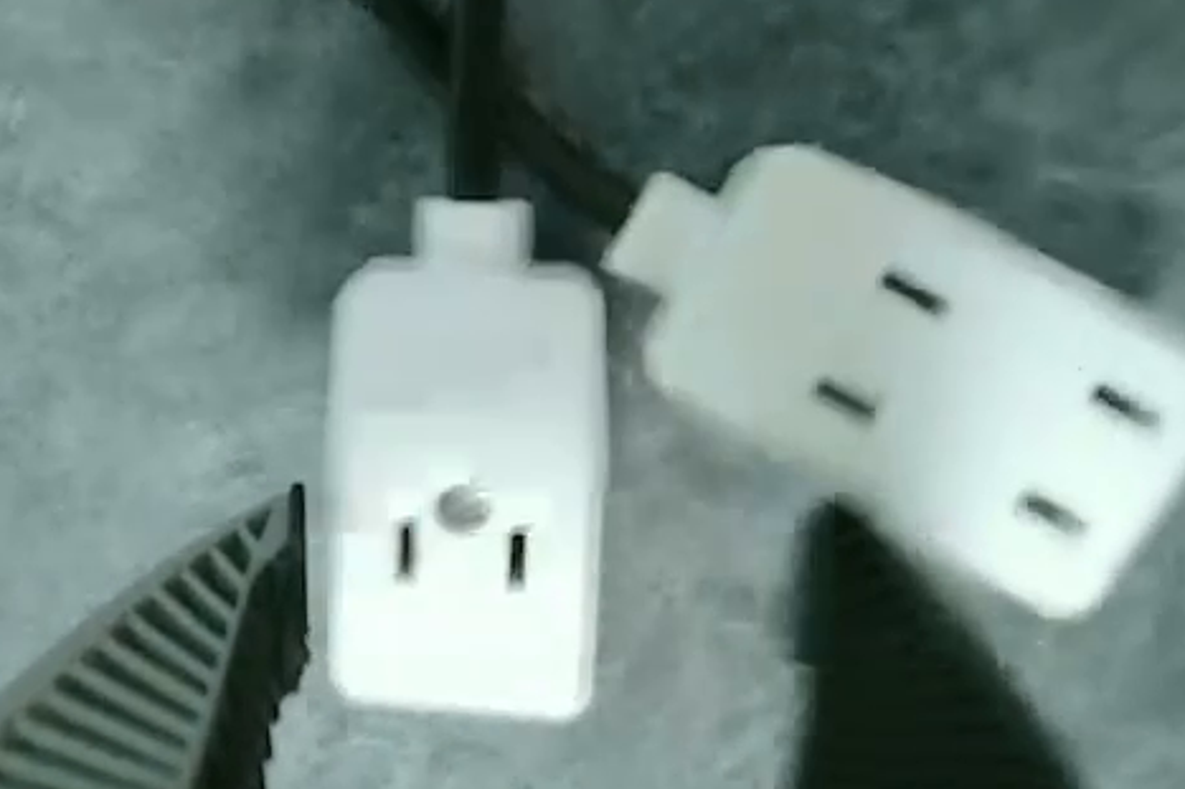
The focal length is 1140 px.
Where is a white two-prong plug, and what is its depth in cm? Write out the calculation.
Position in the image: (465, 391)
Endpoints: (466, 204), (466, 711)
Size in the image = 711 - 204 = 507 px
Actual size ≈ 5.7 cm
Distance = focal length · actual size / size in the image = 1140 · 5.7 / 507 = 12.8 cm
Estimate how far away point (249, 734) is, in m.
0.102
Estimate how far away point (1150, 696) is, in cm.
14.5
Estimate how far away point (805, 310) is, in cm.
11.0
